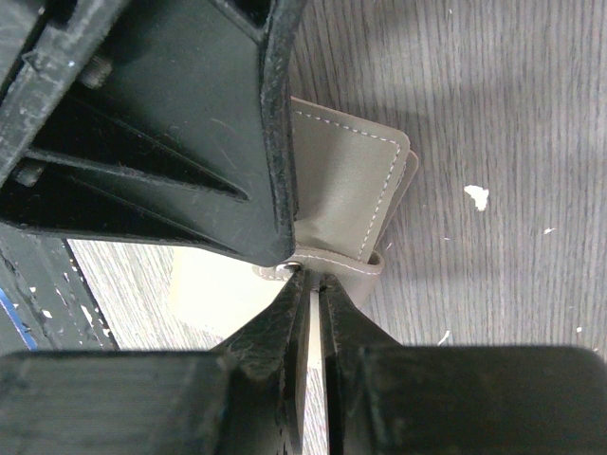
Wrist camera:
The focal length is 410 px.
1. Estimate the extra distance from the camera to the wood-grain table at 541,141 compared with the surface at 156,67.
0.054 m
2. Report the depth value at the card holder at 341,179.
0.130 m
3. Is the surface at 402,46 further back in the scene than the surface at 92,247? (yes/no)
no
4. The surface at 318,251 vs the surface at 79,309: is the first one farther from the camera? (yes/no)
no
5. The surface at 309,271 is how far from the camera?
0.144 m
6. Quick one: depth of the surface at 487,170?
0.136 m
